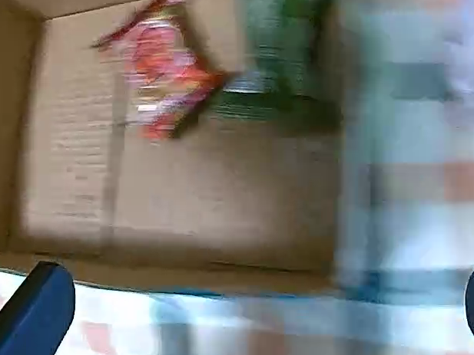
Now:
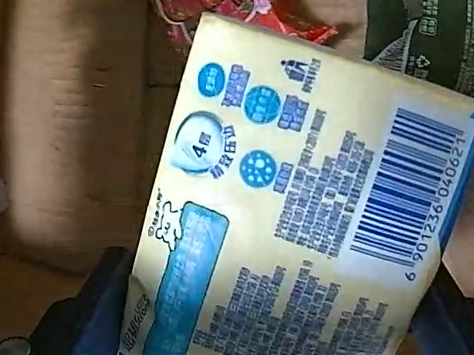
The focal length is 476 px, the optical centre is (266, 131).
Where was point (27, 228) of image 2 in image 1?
[32, 226]
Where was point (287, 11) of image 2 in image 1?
[199, 67]
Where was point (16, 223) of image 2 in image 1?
[25, 223]
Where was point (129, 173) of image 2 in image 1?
[105, 182]
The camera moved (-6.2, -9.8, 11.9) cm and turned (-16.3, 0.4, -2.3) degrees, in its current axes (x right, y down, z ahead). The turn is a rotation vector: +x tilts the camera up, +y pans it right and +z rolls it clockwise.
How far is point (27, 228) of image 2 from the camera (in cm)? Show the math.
Same point in image 1: (32, 226)
Lens distortion: too large to triangulate
Depth ≈ 28.9 cm
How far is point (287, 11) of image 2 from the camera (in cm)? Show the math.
Same point in image 1: (199, 67)
Lens distortion: small
Corrected for the turn = (199, 67) rotated by (16.3, -0.4, 2.3) degrees = (195, -84)
Shift in y = -84 - 11 = -95 px
Pixels from centre = -84 - 131 = -215 px
Depth = (focal length × move down - pixels from centre × move ahead) / shift = (476 × (-9.8) - (-215) × 11.9) / (-95) = (-4664.8 - (-2558.5)) / (-95) = -2106.3 / (-95) = 22.2 cm
